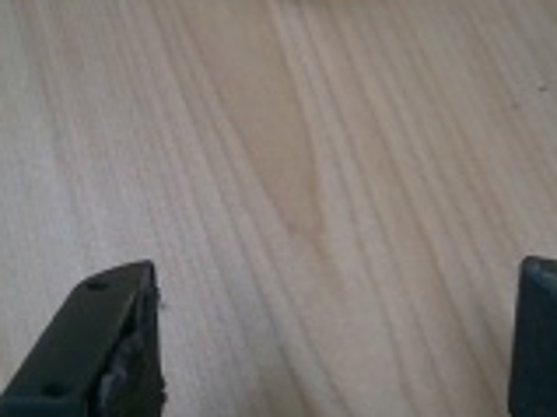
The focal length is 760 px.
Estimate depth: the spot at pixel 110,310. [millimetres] 83 millimetres.
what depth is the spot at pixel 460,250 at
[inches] 4.7 inches.
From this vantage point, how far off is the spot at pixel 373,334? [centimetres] 11.6 centimetres.
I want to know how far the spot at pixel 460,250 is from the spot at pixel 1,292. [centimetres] 8.0 centimetres.
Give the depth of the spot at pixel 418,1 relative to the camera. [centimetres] 13.9 centimetres.
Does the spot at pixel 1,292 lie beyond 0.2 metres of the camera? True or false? False.
